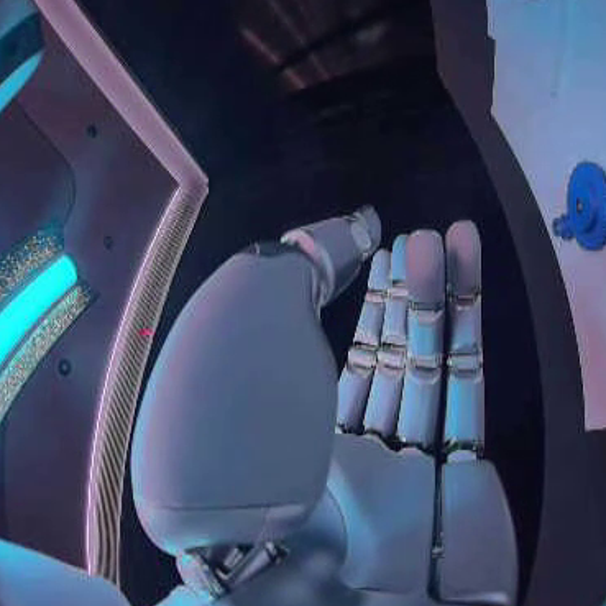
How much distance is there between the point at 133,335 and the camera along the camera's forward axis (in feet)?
4.621

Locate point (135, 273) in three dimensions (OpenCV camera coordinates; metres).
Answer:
(-1.279, -0.179, 1.430)

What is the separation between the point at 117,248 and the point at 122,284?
0.711ft

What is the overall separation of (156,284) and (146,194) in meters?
0.594

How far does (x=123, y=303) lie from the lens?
4.454 ft

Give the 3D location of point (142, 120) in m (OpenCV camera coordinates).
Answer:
(-1.365, -1.211, 1.357)

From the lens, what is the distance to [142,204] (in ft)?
4.759

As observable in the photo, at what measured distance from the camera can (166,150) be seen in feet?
5.177

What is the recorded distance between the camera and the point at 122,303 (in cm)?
134.6

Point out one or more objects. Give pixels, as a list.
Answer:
- blue gear (588, 204)

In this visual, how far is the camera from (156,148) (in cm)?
150.0

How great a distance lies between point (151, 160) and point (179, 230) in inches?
21.89

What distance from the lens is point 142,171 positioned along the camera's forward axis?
1.423 metres

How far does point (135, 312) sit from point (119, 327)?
15.6 centimetres

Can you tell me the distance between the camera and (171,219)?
5.400 ft
